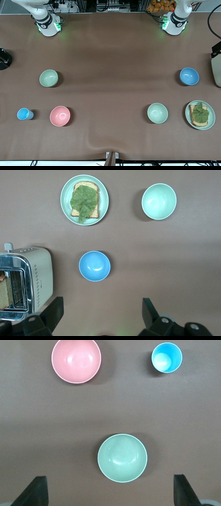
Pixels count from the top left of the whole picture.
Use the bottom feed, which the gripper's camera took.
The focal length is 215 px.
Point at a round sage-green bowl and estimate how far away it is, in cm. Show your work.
Pixel: (122, 457)
Edges: (97, 458), (147, 458)
Size in pixels = 147 - 97 = 50 px
True size: about 14.1 cm
Distance from the camera = focal length * true size / size in pixels = 215 * 14.1 / 50 = 60.6 cm
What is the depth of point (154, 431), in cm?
63.0
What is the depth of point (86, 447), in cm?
63.9
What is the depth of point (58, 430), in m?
0.639
